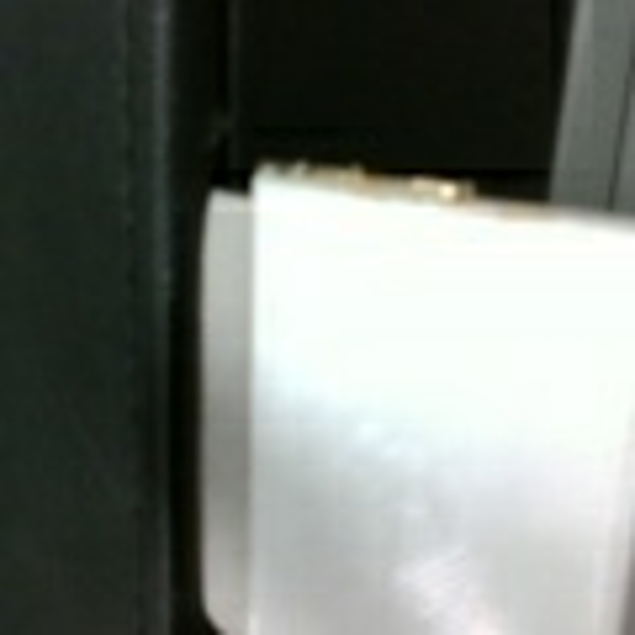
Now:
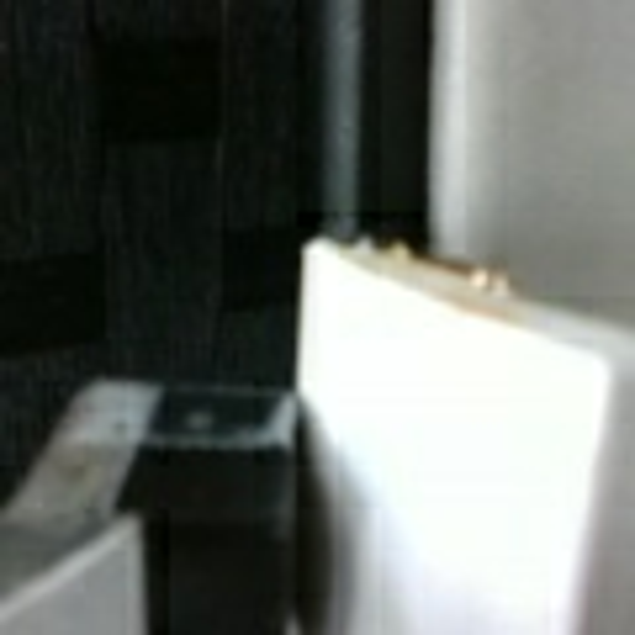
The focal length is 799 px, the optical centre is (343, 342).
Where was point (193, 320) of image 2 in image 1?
out of view
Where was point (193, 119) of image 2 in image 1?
out of view
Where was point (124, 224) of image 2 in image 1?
out of view
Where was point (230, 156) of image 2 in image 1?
out of view
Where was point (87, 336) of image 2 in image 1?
out of view
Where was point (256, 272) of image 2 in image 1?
out of view
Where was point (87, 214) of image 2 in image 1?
out of view
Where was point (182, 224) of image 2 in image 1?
out of view
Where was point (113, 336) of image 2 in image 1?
out of view
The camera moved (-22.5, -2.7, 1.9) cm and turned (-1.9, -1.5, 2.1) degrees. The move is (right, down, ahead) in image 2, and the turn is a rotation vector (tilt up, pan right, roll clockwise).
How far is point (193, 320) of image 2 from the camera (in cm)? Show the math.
Same point in image 1: out of view, so can't triangulate
Depth ≈ 26.2 cm
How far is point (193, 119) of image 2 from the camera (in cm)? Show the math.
Same point in image 1: out of view, so can't triangulate
Depth ≈ 23.3 cm
